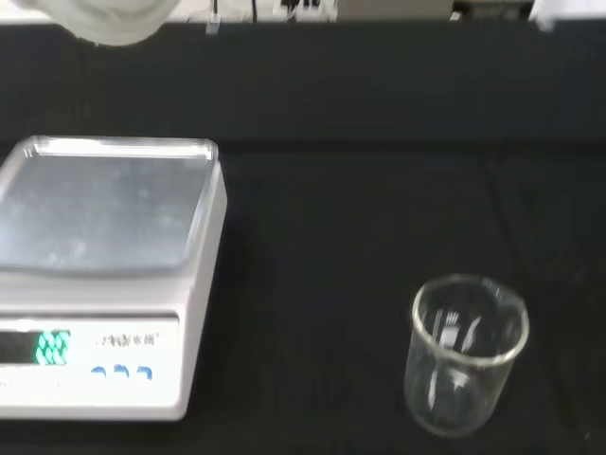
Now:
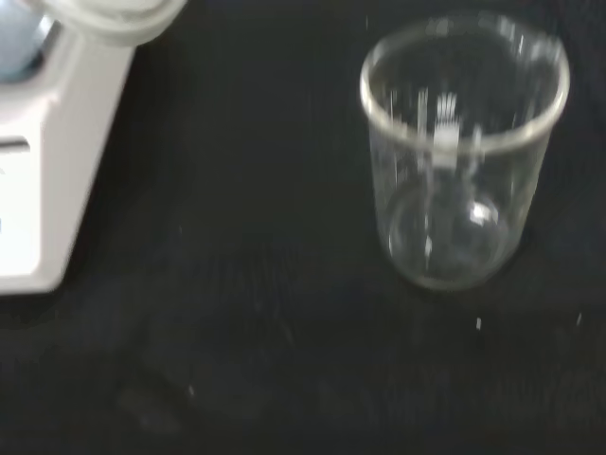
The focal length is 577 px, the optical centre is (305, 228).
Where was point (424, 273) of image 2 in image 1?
[433, 424]
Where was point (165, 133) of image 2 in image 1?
[246, 303]
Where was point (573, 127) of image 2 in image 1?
hidden
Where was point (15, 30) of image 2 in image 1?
[168, 234]
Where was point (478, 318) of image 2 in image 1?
out of view
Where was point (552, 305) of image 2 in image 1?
[513, 452]
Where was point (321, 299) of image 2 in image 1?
[364, 437]
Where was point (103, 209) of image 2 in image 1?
[207, 358]
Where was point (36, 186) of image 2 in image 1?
[181, 345]
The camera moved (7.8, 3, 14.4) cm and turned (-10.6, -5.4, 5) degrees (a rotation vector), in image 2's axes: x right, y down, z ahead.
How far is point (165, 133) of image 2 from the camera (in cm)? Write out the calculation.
Match in image 1: (246, 303)
Lens distortion: small
Without the rotation = (246, 303) rotated by (10.6, 5.4, -5) degrees = (303, 198)
Shift in x = 303 − 165 = 138 px
Pixels from centre = 303 − 305 = -2 px
Depth = (focal length × move right − pixels from centre × move ahead) / shift = (577 × 7.8 − (-2) × 14.4) / 138 = (4500.6 − (-28.8)) / 138 = 4529.4 / 138 = 32.8 cm
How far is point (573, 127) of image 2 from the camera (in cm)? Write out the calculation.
Match in image 1: hidden, so can't triangulate
Depth ≈ 29.7 cm
